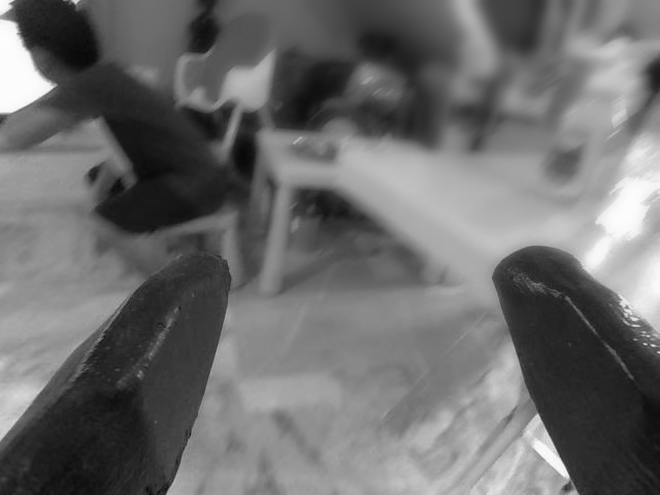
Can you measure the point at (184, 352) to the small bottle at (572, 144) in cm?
approx. 49.9 centimetres
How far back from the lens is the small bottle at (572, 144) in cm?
approx. 45.9 centimetres
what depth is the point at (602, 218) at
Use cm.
approx. 46.6 centimetres
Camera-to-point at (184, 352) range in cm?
approx. 7.5 centimetres
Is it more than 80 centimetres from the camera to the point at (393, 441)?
yes
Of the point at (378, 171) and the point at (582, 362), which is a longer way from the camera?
the point at (378, 171)
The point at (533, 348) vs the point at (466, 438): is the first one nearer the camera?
yes
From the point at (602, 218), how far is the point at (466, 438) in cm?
approx. 78.8 centimetres
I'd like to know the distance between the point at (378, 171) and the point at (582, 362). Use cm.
approx. 41.8 centimetres
